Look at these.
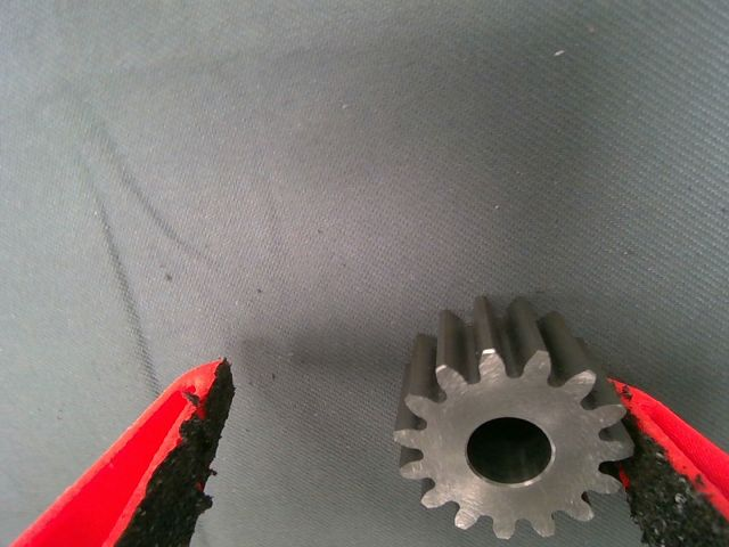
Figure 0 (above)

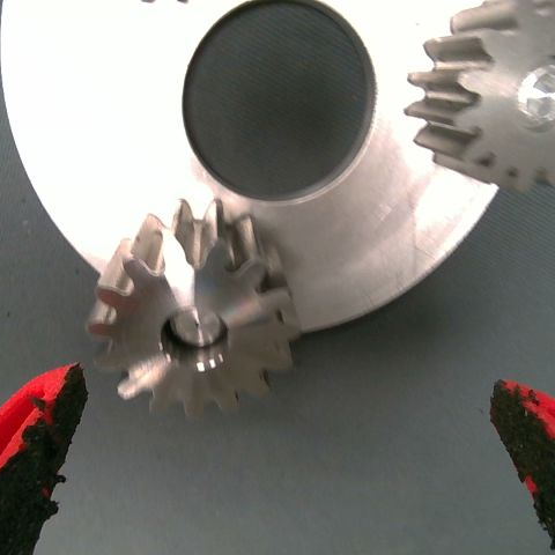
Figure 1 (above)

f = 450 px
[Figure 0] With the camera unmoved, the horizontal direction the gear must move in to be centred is left.
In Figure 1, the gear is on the left.
